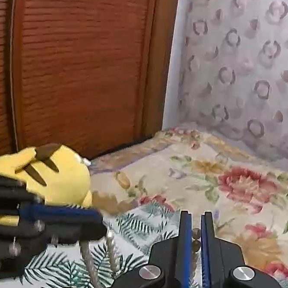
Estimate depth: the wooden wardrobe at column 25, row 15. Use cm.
78.5 centimetres
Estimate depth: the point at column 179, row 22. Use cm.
215.6 centimetres
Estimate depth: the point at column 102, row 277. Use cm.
37.6 centimetres
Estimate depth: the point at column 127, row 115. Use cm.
138.6 centimetres
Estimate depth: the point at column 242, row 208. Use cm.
97.6 centimetres
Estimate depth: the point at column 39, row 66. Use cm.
91.2 centimetres
